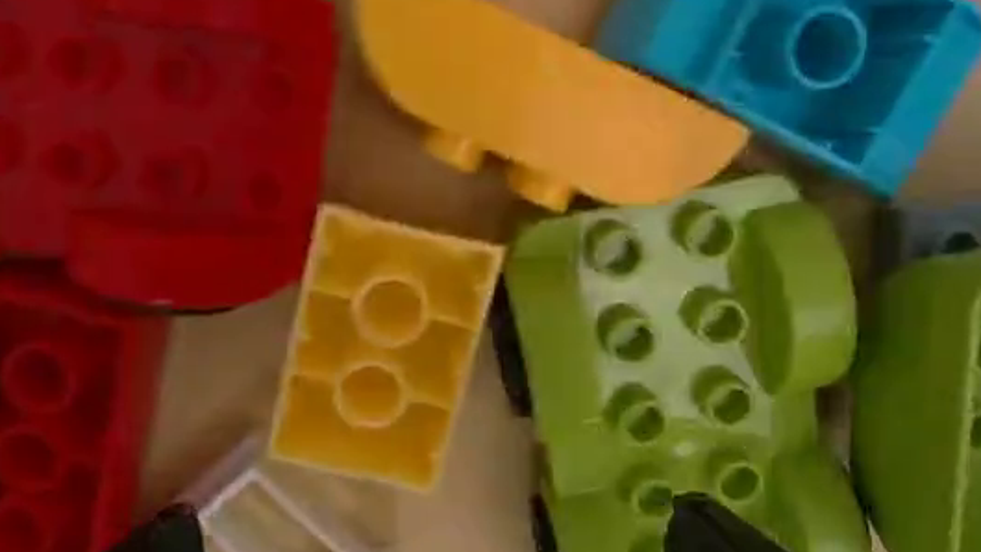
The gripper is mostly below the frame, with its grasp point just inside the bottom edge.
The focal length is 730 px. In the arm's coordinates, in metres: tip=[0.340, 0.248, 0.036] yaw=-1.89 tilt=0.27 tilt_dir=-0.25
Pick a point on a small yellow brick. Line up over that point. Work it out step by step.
Small yellow brick: at (387, 347)
Where the gripper would land: (443, 429)
Error right in the picture ≈ -0.009 m
Error up in the picture ≈ 0.016 m
Picture right, in the arm's axes = (cos(yaw), sin(yaw)) = (cos(-1.89), sin(-1.89)) = (-0.314, -0.949)
Picture up, in the arm's axes = (-sin(yaw), cos(yaw)) = (0.949, -0.314)
Move = error right * picture right + error up * picture up = -0.009 * (-0.314, -0.949) + 0.016 * (0.949, -0.314) = (0.018, 0.004) m
New position = tip + move = (0.340, 0.248) + (0.018, 0.004) = (0.358, 0.252) m
Length of the move = sqrt(0.018^2 + 0.004^2) = 0.018 m
Lined up to begin with (within 0.02 m)? 0.018 < 0.02, so yes
